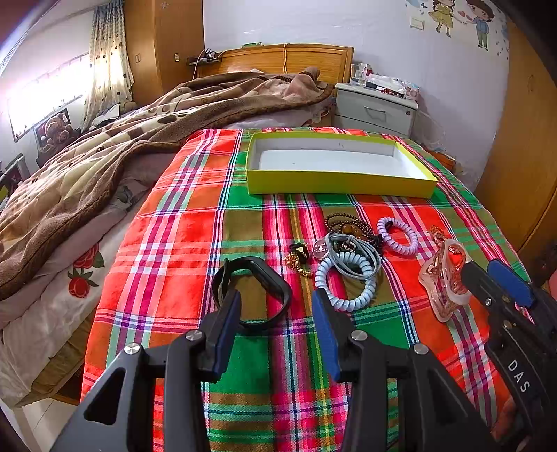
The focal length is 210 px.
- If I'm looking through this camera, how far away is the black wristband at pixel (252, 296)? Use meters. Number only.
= 0.168
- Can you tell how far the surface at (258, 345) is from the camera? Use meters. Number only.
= 0.139
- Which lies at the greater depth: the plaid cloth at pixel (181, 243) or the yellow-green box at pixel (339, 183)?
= yellow-green box
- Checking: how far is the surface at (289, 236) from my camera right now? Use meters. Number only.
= 0.214
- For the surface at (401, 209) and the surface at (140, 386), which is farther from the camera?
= surface at (401, 209)
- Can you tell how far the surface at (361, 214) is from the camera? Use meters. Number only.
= 0.234
